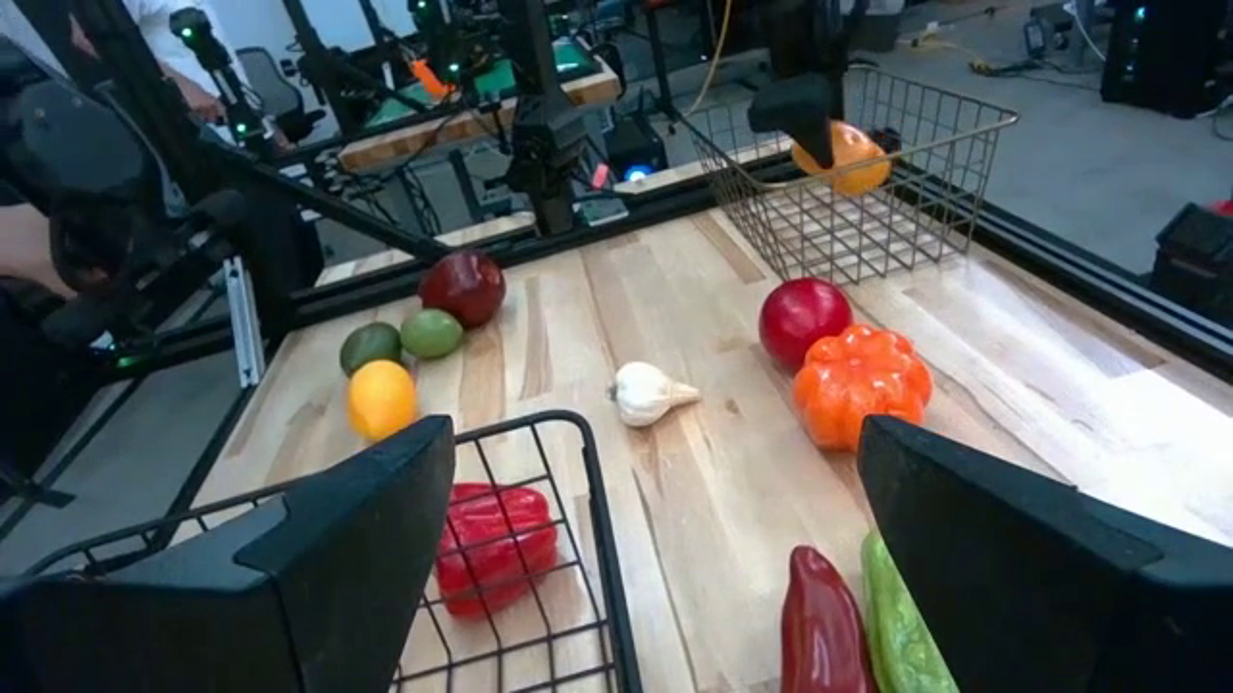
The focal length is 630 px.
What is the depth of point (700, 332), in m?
0.549
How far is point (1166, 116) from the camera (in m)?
2.517
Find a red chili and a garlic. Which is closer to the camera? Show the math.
Red chili: pixel (833, 647), depth ≈ 26.5 cm
Garlic: pixel (644, 393), depth ≈ 44.4 cm
Compare the depths: 26.5 < 44.4
Closer to the camera: red chili
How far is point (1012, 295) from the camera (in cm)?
48.9
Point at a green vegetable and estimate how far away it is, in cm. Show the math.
Location: (430, 328)
Endpoints: (401, 333), (463, 333)
Apparent size = 463 − 401 = 62 px
Real size ≈ 5.8 cm
Distance from the camera = focal length × real size ÷ apparent size = 630 × 5.8 ÷ 62 = 58.9 cm
